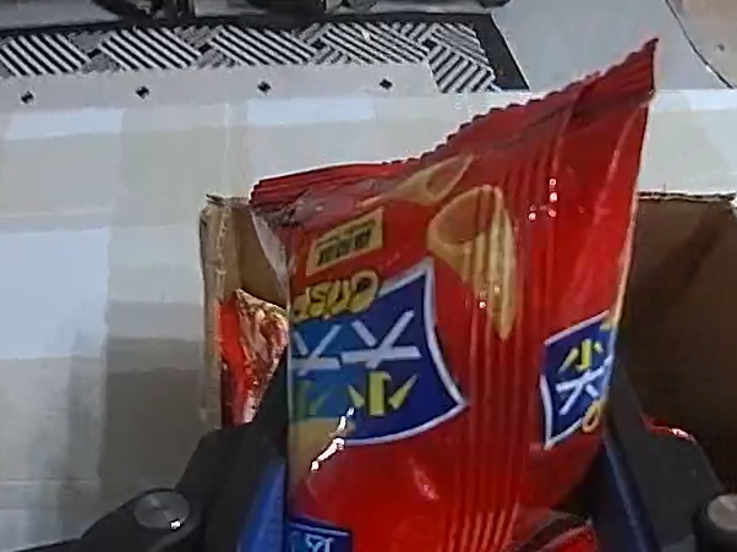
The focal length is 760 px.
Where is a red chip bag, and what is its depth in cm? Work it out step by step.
Position in the image: (456, 282)
Endpoints: (287, 366), (612, 356)
Apparent size = √((612 − 287)² + (366 − 356)²) = 325 px
Physical size ≈ 4.6 cm
Distance from the camera = focal length × physical size / apparent size = 760 × 4.6 / 325 = 10.8 cm
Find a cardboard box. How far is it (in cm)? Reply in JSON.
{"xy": [720, 359], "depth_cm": 35.0}
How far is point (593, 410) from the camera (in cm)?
9.9
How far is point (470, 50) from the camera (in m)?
1.657
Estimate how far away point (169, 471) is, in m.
0.347
